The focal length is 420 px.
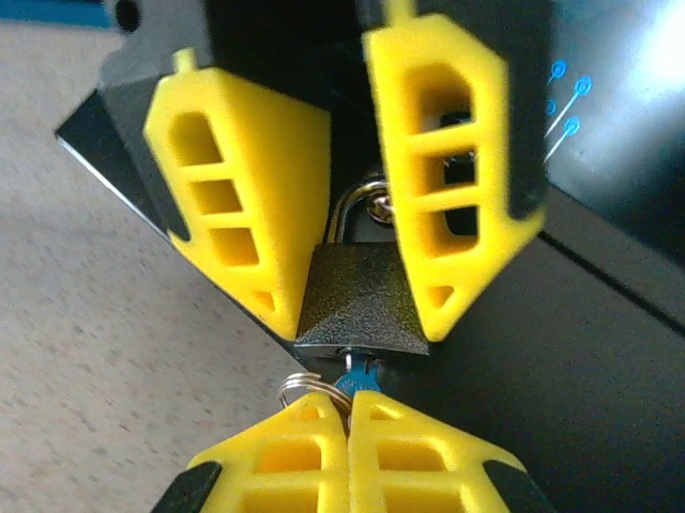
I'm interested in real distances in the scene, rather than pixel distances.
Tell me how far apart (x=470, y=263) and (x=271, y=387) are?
0.669ft

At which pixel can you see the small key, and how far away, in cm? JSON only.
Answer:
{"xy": [360, 381], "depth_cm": 9.6}

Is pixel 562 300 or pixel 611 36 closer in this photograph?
pixel 562 300

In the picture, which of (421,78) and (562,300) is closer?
(421,78)

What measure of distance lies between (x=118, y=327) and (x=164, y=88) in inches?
8.56

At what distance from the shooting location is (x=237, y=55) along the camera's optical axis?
0.244 ft

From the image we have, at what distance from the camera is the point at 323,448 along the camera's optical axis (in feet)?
0.223

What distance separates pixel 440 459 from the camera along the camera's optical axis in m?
0.068

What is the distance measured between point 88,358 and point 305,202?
0.201 metres

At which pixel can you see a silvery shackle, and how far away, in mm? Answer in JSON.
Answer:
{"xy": [360, 203], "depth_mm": 118}

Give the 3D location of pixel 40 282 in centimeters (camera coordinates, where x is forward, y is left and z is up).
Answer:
(25.5, 18.7, -1.3)

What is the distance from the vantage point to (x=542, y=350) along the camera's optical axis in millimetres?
116

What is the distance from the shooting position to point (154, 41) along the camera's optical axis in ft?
0.235

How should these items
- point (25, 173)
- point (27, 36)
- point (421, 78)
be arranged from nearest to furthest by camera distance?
point (421, 78) < point (25, 173) < point (27, 36)

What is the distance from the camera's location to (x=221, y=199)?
87 millimetres

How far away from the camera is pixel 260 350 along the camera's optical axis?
0.269 m

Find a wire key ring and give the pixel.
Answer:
[306, 383]

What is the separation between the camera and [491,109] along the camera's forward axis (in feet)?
0.205

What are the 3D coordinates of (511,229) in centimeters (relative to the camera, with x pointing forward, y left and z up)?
(7.2, -2.9, 0.5)

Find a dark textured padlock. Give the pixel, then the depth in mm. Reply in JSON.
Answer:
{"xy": [362, 299], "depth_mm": 98}

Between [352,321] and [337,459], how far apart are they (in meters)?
0.037
